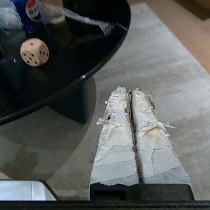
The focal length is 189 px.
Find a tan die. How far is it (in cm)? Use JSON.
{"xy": [34, 52], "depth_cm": 43.8}
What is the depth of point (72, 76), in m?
0.44
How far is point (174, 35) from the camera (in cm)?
124.9
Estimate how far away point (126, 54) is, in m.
1.16
